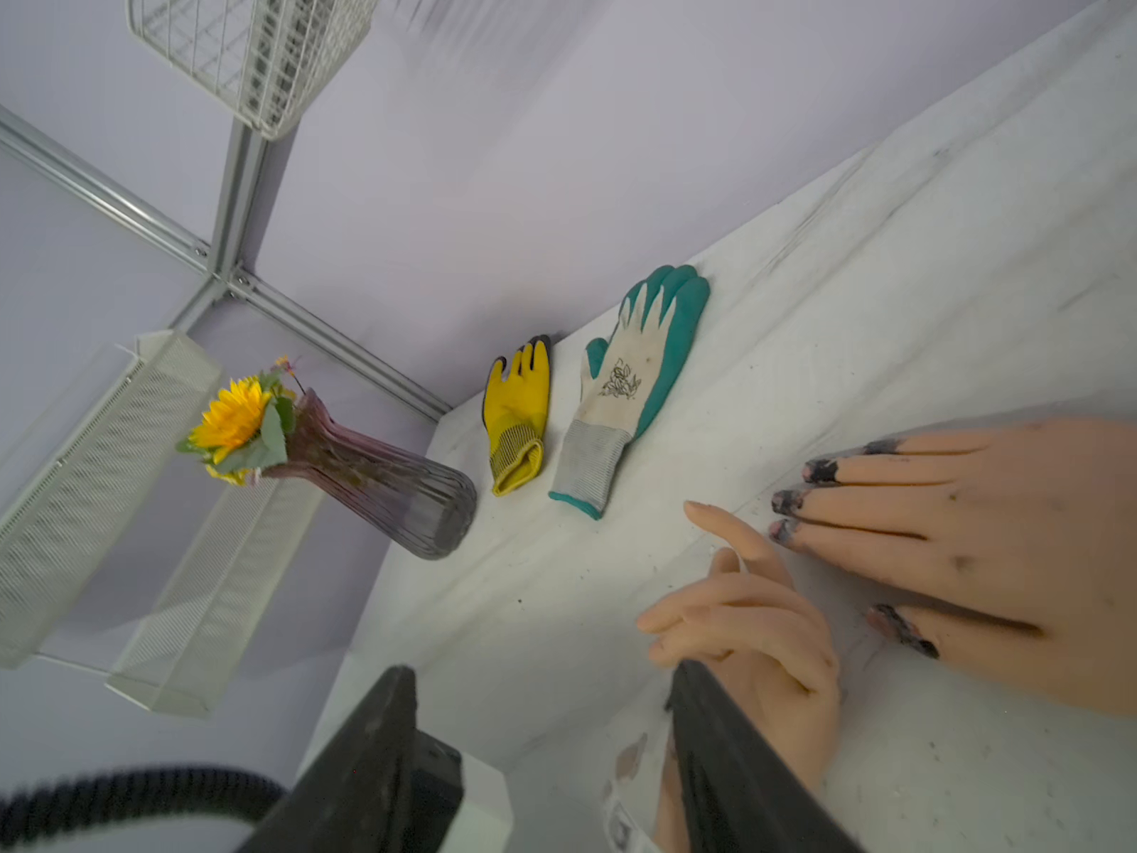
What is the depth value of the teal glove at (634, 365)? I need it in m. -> The camera is 0.411 m from the teal glove at (634, 365).
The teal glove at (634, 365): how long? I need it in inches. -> I make the teal glove at (634, 365) about 8.5 in.
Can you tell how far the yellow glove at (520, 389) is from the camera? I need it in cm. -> The depth is 56.7 cm.
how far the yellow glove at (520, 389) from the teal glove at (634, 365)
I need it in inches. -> It comes to 7.4 in.
